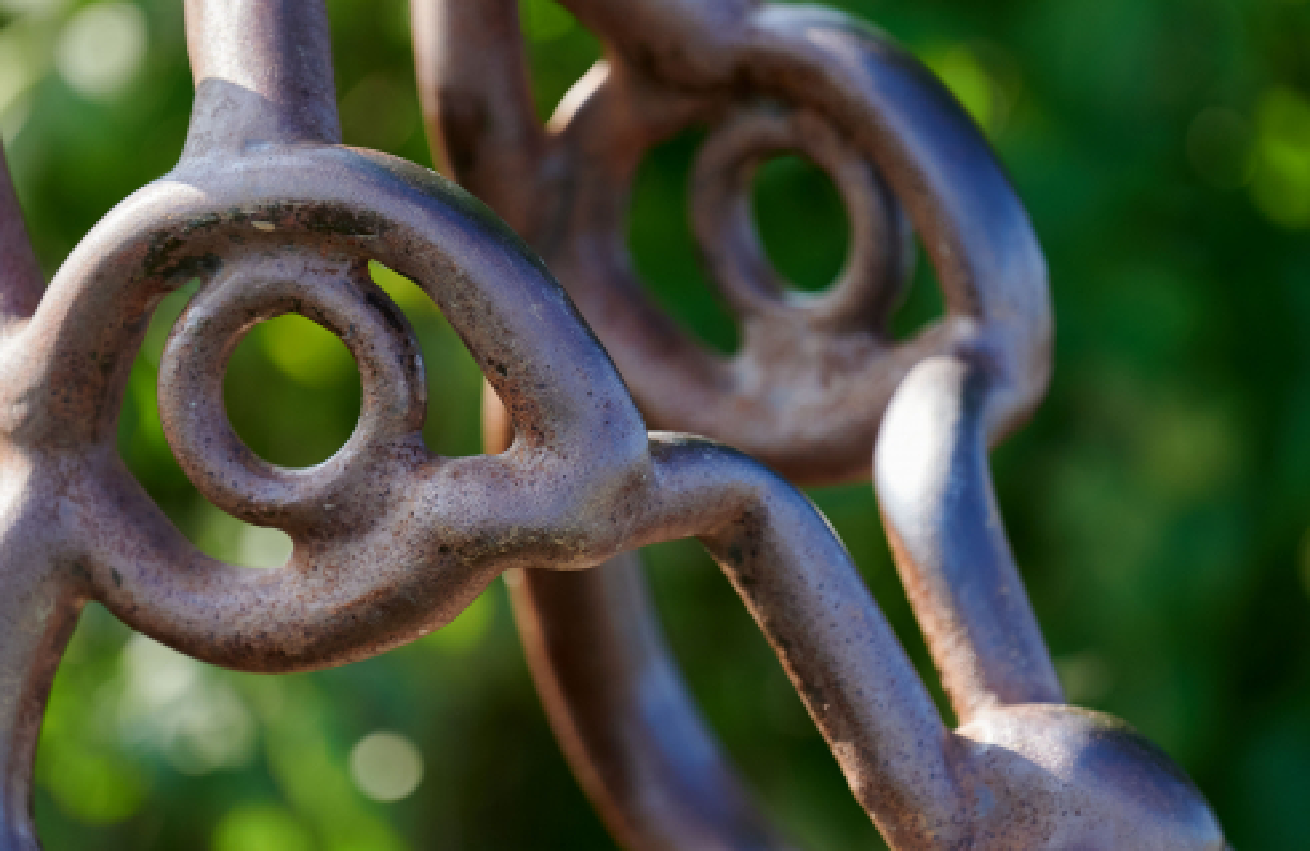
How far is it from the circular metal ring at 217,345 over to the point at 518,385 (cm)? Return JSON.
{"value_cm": 5.3}
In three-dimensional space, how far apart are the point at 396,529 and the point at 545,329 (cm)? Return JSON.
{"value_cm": 4.3}
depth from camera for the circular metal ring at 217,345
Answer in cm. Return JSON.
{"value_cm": 34.6}
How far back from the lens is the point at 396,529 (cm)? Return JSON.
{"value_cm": 34.4}
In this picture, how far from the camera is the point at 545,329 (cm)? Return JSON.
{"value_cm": 33.9}
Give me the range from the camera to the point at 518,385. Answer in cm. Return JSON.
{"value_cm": 33.9}
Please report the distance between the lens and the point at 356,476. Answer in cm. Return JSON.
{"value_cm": 34.5}
